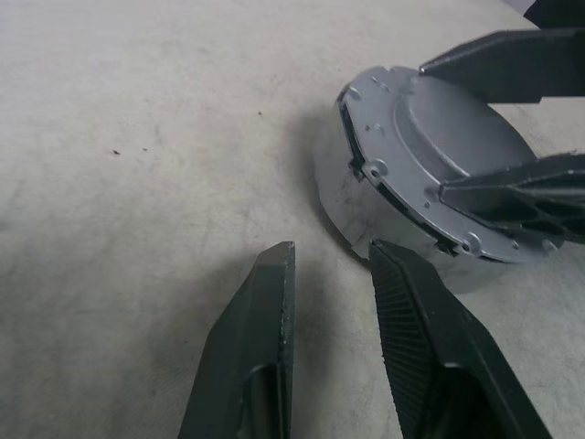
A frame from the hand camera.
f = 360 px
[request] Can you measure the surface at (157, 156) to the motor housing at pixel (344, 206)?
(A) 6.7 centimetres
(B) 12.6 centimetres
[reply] (A)
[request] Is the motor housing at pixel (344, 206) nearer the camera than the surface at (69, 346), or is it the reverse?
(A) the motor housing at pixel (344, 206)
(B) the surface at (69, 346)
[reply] (B)
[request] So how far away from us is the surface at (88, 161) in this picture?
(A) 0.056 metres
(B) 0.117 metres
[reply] (B)
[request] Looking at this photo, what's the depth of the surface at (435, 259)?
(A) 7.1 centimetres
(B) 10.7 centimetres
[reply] (B)
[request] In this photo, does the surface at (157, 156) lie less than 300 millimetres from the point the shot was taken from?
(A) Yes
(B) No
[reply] (A)
